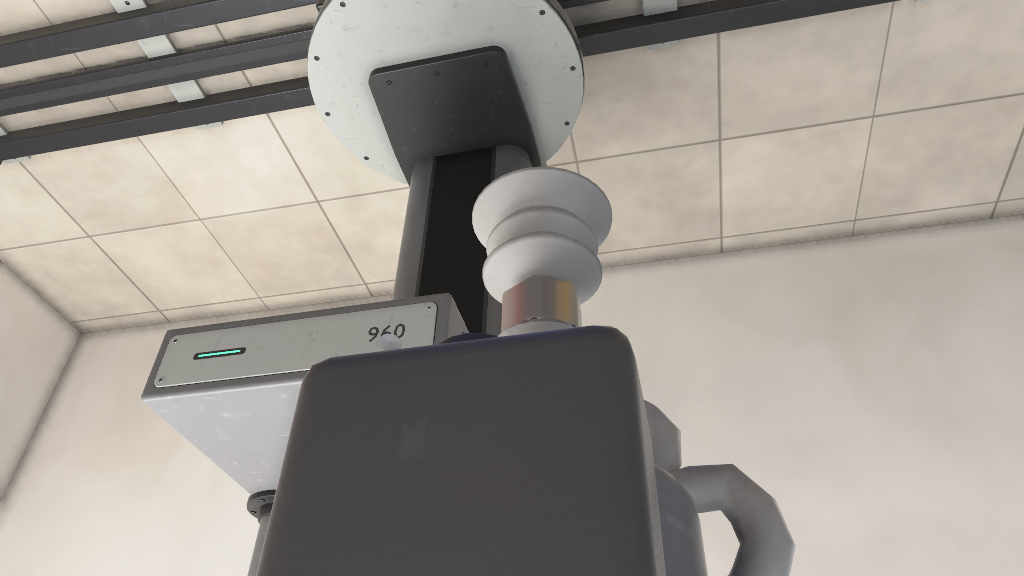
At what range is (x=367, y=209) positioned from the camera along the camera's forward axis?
175.0 cm

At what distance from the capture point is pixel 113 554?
1671mm

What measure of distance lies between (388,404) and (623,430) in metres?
0.021

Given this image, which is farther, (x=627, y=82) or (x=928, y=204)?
(x=928, y=204)

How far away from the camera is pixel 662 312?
5.765ft

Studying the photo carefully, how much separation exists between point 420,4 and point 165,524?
4.229ft

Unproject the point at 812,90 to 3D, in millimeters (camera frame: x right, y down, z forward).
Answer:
(585, -385, 1471)

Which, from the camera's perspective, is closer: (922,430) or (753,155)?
(922,430)

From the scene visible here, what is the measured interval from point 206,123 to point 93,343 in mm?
954

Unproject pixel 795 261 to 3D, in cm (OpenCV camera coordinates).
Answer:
(66.3, -6.2, 176.6)

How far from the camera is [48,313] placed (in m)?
2.047

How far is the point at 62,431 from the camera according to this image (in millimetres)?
1935

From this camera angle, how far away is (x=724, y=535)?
140.7 centimetres

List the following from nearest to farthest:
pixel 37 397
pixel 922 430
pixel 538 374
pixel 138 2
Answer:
1. pixel 538 374
2. pixel 138 2
3. pixel 922 430
4. pixel 37 397

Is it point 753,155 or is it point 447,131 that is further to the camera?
point 753,155

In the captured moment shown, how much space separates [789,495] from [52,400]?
1847mm

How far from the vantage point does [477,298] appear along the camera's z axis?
3.456 ft

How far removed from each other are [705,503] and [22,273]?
89.39 inches

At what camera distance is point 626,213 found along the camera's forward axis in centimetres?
174.1

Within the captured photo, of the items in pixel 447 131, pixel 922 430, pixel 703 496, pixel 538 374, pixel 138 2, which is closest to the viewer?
pixel 538 374

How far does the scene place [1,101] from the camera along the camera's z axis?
1502 millimetres

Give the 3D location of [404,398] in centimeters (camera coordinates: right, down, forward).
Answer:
(-0.9, 1.0, 6.6)

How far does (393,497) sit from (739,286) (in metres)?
1.779
